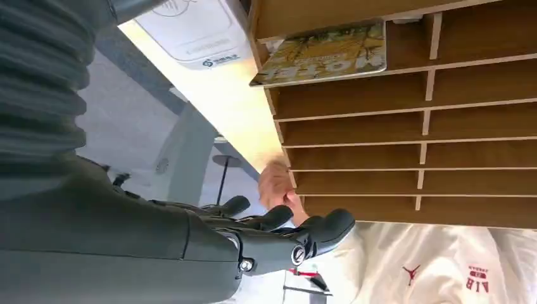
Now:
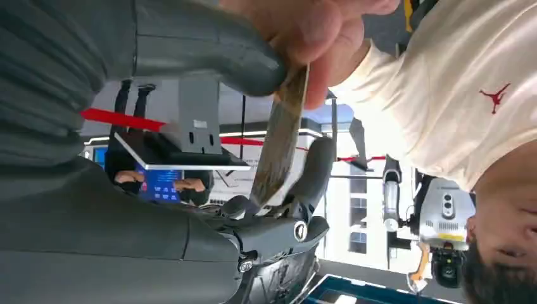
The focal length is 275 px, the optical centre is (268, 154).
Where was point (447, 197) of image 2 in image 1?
out of view
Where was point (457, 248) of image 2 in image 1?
out of view
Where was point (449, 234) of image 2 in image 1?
out of view
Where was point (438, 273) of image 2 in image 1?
out of view
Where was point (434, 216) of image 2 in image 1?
out of view
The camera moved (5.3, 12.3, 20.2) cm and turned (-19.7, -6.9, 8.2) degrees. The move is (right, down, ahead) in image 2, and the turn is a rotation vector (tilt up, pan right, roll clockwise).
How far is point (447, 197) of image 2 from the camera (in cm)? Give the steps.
Same point in image 1: out of view, so can't triangulate
Depth by eye: about 146.9 cm
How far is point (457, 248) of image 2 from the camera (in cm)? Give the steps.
Same point in image 1: out of view, so can't triangulate
Depth by eye: about 147.5 cm
